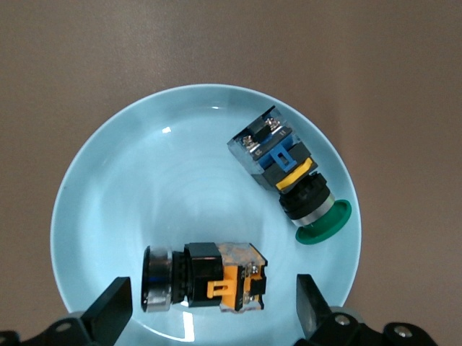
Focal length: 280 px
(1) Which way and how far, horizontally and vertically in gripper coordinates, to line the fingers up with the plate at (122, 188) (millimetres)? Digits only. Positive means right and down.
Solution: (-60, -53)
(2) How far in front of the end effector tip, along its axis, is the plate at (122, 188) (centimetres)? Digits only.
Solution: 1.7
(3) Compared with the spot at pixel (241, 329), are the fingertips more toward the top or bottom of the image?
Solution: top
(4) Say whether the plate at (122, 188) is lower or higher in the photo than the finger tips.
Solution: higher
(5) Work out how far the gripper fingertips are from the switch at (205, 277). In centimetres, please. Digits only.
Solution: 1.7
